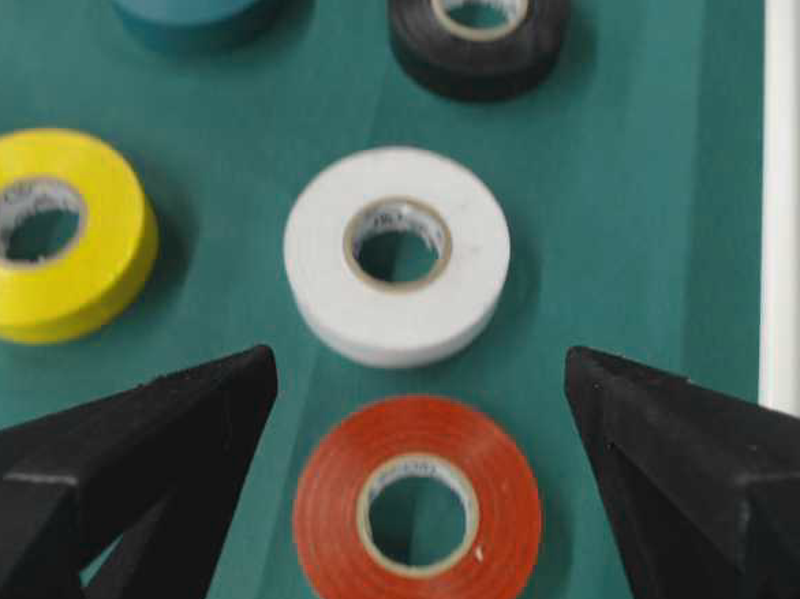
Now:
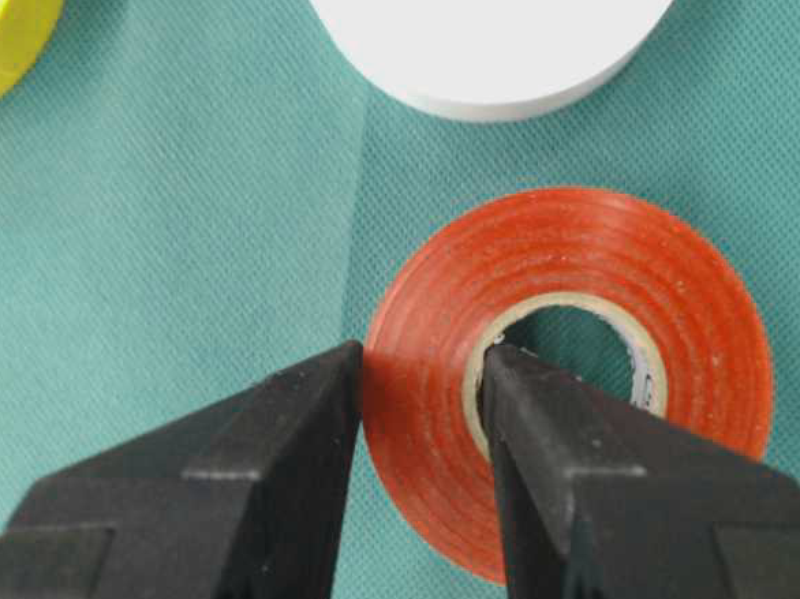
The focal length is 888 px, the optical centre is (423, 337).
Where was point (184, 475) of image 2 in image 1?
on the gripper
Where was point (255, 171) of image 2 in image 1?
hidden
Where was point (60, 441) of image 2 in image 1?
hidden
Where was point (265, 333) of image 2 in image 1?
hidden
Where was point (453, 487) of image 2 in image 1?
[346, 565]
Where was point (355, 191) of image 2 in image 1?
[305, 400]
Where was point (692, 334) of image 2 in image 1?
[494, 482]
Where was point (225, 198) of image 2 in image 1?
hidden
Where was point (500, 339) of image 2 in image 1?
[384, 492]
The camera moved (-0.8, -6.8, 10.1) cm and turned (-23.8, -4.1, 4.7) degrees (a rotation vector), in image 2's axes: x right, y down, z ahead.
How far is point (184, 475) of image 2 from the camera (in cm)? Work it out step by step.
Match in image 1: it moves with the camera, so can't triangulate
Depth by eye ≈ 8.8 cm
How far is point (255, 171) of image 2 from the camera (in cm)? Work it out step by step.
Match in image 1: hidden, so can't triangulate
Depth by eye ≈ 17.9 cm
